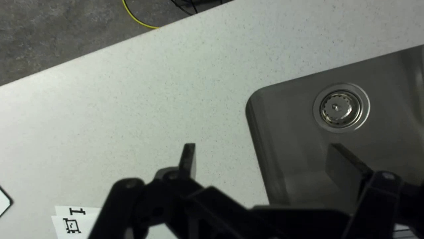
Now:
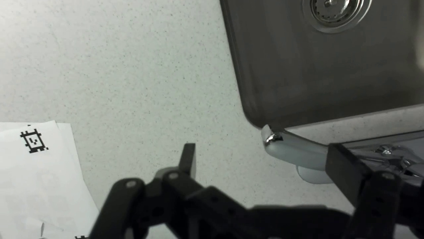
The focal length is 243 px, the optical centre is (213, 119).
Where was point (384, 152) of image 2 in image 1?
out of view
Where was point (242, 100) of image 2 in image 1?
[269, 197]
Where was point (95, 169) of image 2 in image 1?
out of view
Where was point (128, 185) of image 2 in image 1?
on the gripper
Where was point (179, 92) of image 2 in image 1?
hidden
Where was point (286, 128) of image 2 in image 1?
hidden
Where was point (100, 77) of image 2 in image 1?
hidden
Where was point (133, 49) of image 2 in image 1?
hidden
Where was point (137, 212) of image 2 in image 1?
on the gripper
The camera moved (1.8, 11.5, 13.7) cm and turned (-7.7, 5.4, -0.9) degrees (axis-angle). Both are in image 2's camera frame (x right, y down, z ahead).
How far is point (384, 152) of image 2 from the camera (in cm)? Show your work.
Match in image 1: out of view, so can't triangulate
Depth by eye ≈ 32.7 cm
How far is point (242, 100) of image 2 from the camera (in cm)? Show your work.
Match in image 1: (269, 197)
Lens distortion: small
Without the rotation = (269, 197) rotated by (7.7, -5.4, 0.9) degrees = (243, 162)
Shift in y = 162 - 100 = 62 px
Pixels from centre = 162 - 119 = 43 px
Depth = (focal length · move down - pixels from centre · move ahead) / shift = (243 · 11.5 - 43 · 13.7) / 62 = (2794.5 - 589.1) / 62 = 2205.4 / 62 = 35.6 cm
